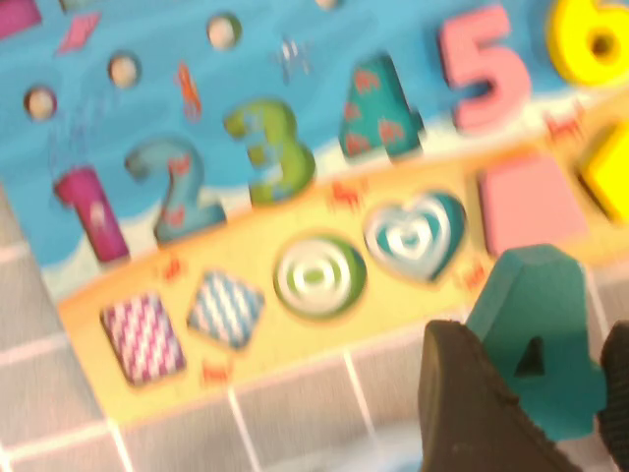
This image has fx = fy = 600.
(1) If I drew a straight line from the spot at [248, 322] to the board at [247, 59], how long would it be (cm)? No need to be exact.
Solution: 10 centimeters
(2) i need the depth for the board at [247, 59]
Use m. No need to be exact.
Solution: 0.22 meters
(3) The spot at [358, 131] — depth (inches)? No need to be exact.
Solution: 9 inches
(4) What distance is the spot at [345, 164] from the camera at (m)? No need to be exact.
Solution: 0.22 meters
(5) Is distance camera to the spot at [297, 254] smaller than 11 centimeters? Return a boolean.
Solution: False
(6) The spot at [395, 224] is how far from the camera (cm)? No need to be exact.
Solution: 22 centimeters
